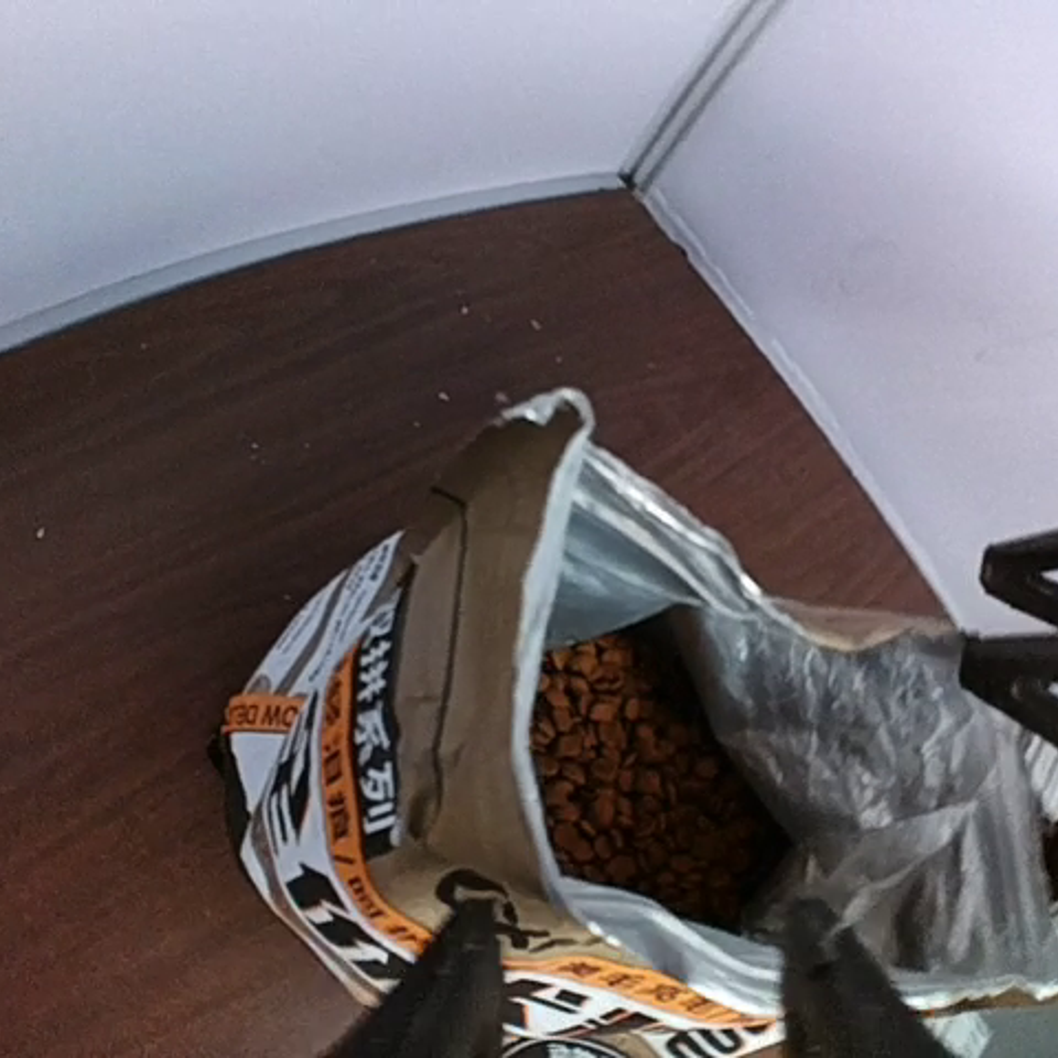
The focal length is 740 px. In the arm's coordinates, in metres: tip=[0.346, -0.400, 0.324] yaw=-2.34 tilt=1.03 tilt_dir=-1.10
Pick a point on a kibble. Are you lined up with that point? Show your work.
Kibble: at (653, 814)
Spot straight below the gripper: (575, 934)
Error right in the image ≈ 0.069 m
Error up in the image ≈ 0.041 m
Image right, in the arm's axes = (cos(yaw), sin(yaw)) = (cos(-2.34), sin(-2.34)) = (-0.696, -0.718)
Image up, in the arm's axes = (-sin(yaw), cos(yaw)) = (0.718, -0.696)
Move = error right × image right + error up × image up = 0.069 × (-0.696, -0.718) + 0.041 × (0.718, -0.696) = (-0.019, -0.078) m
Target = tip + move = (0.346, -0.400) + (-0.019, -0.078) = (0.327, -0.478) m
Distance to move = √((-0.019)² + (-0.078)²) = 0.080 m
Lined up (within 0.02 m)? 0.080 ≥ 0.02, so no
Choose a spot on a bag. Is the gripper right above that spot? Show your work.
Bag: at (380, 770)
Spot straight below the gripper: (575, 934)
Error right in the image ≈ -0.031 m
Error up in the image ≈ 0.029 m
Image right, in the arm's axes = (cos(yaw), sin(yaw)) = (cos(-2.34), sin(-2.34)) = (-0.696, -0.718)
Image up, in the arm's axes = (-sin(yaw), cos(yaw)) = (0.718, -0.696)
Move = error right × image right + error up × image up = -0.031 × (-0.696, -0.718) + 0.029 × (0.718, -0.696) = (0.042, 0.002) m
Target = tip + move = (0.346, -0.400) + (0.042, 0.002) = (0.388, -0.398) m
Distance to move = √(0.042² + 0.002²) = 0.042 m
Lined up (within 0.02 m)? 0.042 ≥ 0.02, so no
